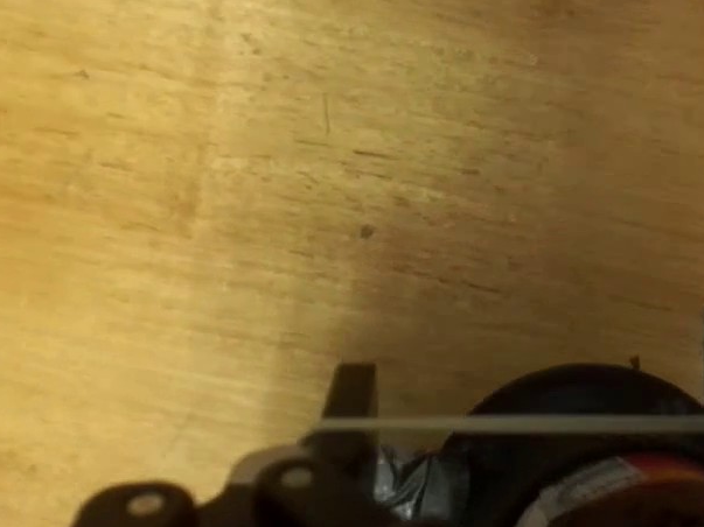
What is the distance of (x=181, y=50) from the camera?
268 mm

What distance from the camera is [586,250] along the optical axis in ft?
0.85

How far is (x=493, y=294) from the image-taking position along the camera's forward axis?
0.853ft

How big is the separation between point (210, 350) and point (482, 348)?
0.08 metres

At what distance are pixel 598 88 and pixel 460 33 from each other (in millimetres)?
46

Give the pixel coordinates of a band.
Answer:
[552,422]

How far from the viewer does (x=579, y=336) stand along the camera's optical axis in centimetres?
25.8

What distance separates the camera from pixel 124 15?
0.27 meters

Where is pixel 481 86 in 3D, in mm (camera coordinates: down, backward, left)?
(-54, -261, -40)

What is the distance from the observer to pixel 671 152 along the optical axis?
0.842 ft

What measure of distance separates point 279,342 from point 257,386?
15 mm

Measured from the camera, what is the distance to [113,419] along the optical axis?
26.6 cm

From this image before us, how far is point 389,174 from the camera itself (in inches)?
10.34

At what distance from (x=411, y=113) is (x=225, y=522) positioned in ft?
0.57

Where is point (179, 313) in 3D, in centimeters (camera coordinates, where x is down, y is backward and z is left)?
(1.5, -26.6, 5.2)
